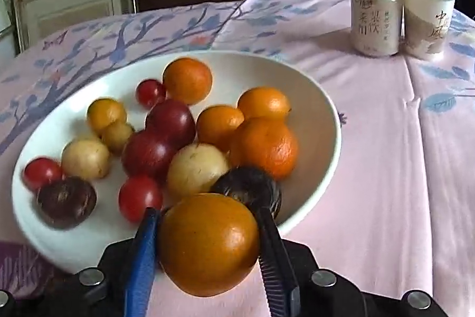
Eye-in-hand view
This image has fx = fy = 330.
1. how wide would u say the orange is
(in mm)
35 mm
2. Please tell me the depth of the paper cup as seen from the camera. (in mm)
287 mm
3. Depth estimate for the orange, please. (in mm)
100 mm
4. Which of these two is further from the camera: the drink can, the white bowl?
The drink can
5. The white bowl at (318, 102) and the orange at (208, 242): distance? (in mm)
176 mm
